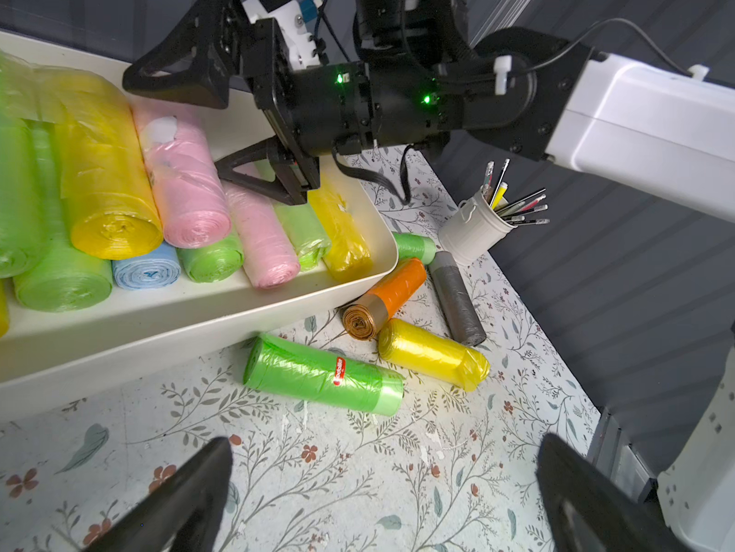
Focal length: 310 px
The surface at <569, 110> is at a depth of 6.6in.
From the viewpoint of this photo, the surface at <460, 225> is 21.6in away.
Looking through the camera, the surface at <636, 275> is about 21.1in away.
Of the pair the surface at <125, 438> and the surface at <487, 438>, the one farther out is the surface at <487, 438>.
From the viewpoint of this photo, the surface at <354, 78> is 8.1in away.
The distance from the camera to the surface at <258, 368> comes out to 9.9in.
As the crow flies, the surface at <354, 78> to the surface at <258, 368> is 8.3in.
